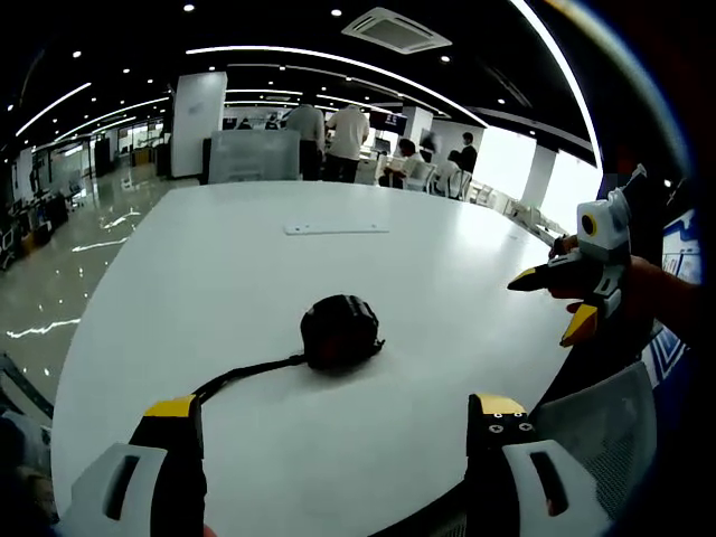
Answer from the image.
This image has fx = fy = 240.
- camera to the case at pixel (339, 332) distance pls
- approximately 25.0 cm
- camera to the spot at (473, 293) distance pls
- approximately 48.0 cm
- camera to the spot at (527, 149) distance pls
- approximately 367.6 cm
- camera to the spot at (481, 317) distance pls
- approximately 41.5 cm
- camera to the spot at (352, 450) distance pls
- approximately 19.6 cm
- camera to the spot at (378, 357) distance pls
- approximately 30.3 cm
